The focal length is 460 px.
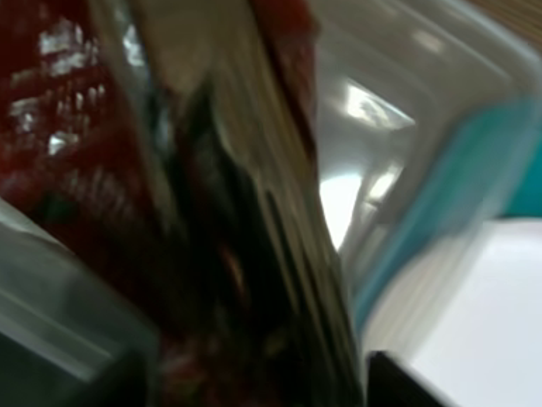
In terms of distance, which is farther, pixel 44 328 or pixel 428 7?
pixel 44 328

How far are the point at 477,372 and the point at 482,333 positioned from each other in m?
0.024

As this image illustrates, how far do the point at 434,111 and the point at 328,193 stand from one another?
0.247ft

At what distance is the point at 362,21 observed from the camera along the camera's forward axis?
219 millimetres

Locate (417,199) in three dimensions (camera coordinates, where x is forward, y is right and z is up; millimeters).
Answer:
(262, 83, 2)

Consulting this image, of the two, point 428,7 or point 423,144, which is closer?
point 428,7

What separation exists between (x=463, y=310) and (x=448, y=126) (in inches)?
4.22

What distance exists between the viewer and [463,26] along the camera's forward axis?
20.2cm

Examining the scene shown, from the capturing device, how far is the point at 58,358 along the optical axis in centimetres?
26.2

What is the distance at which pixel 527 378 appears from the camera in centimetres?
27.1

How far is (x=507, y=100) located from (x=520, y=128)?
0.018m

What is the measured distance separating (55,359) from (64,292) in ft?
0.133

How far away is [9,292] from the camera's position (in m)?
0.260

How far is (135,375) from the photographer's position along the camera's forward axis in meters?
0.080

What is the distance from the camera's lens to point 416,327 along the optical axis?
26.6 cm

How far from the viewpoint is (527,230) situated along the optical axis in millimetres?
252

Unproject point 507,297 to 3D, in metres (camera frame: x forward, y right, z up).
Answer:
(0.268, 0.138, -0.055)

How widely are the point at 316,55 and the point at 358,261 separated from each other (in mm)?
119

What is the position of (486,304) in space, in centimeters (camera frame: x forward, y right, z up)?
(26.8, 12.6, -5.9)

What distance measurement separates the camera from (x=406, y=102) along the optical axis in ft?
0.848
